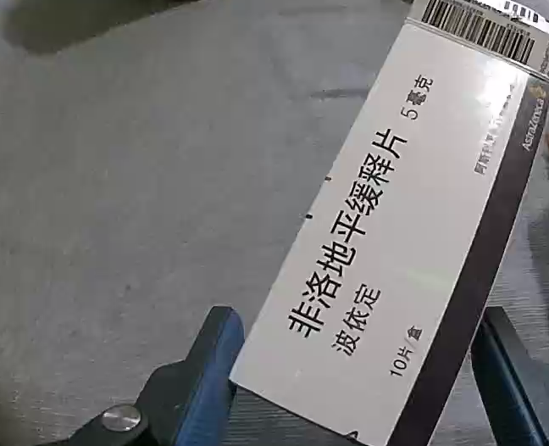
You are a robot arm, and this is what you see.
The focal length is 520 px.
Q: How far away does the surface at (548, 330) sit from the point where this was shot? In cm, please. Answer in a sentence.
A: The z-distance from the camera to the surface at (548, 330) is 18.3 centimetres.
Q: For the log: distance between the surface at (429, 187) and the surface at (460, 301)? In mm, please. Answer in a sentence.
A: The segment joining the surface at (429, 187) and the surface at (460, 301) has a length of 26 millimetres.
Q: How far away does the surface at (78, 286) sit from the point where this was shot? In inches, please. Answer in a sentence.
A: Relative to the camera, the surface at (78, 286) sits at a depth of 7.3 inches.
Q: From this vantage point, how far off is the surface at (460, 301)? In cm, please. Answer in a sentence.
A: The estimated depth of the surface at (460, 301) from the camera is 10.2 centimetres.
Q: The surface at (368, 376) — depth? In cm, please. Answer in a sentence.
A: In this image, the depth of the surface at (368, 376) is roughly 9.9 centimetres.
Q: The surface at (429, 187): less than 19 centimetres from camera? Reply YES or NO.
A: YES.
